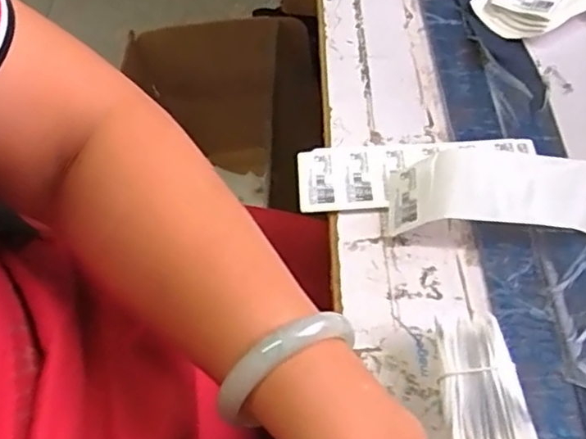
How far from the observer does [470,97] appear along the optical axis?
0.46 meters

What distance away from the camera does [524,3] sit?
19.76 inches

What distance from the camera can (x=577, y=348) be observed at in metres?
0.35

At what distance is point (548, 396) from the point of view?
1.088 feet

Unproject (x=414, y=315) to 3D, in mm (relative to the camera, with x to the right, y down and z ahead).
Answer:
(71, 56, 365)

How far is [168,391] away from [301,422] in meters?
0.12

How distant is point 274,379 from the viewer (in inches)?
9.94

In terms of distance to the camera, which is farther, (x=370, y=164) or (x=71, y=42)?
(x=370, y=164)

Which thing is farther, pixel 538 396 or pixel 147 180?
pixel 538 396

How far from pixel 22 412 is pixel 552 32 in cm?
45.3

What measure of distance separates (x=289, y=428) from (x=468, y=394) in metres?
0.10

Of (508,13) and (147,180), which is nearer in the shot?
(147,180)

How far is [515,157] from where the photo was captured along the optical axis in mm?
389

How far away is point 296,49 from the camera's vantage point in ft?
3.44

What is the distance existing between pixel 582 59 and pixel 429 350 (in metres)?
0.29

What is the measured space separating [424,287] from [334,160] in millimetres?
111

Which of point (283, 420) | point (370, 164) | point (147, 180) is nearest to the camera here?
point (283, 420)

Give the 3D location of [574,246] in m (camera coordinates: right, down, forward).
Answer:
(0.177, 0.016, 0.386)

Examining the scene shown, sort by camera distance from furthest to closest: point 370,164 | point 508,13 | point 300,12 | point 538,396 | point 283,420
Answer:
point 300,12 > point 508,13 > point 370,164 > point 538,396 > point 283,420

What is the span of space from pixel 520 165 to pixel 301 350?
0.678ft

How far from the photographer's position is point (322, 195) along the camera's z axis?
414mm

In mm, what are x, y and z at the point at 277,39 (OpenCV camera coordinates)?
(-27, -317, 1059)

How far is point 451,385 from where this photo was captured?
312 mm
